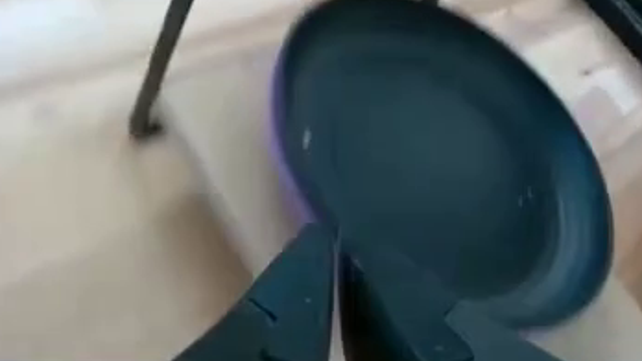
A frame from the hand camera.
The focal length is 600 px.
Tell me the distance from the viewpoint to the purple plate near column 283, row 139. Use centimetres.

26.0 centimetres

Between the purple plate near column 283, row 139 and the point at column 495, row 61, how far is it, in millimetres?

162 millimetres

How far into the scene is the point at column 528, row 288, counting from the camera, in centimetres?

29.8 centimetres

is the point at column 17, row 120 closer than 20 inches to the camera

yes

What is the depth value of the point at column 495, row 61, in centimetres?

35.6 centimetres

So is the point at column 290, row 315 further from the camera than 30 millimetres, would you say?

yes

